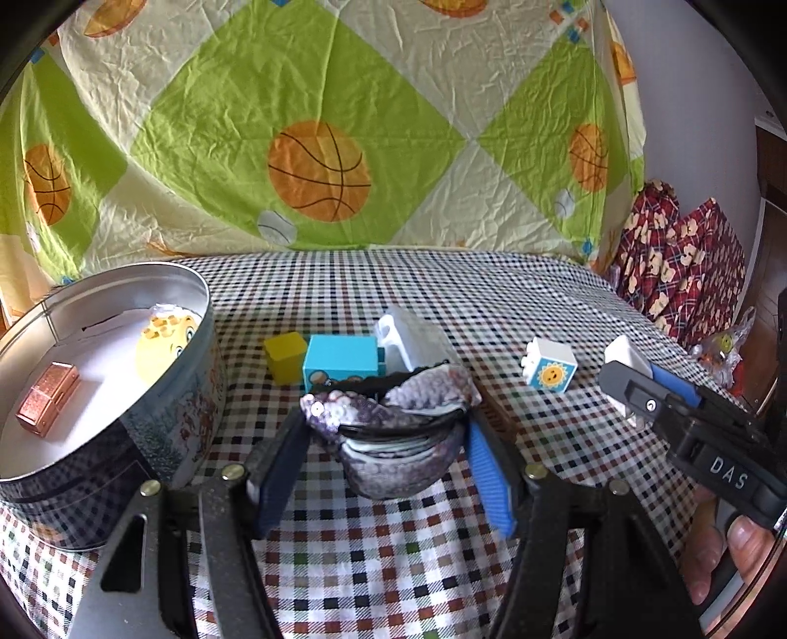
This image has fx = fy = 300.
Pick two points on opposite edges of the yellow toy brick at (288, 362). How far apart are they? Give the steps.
True span ≈ 3.8 cm
Edge pixels: (282, 334), (293, 383)
Apparent span = sqrt((293 - 282)^2 + (383 - 334)^2) = 50 px
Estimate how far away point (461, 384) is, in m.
0.114
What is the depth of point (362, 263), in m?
0.427
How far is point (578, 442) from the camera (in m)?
0.180
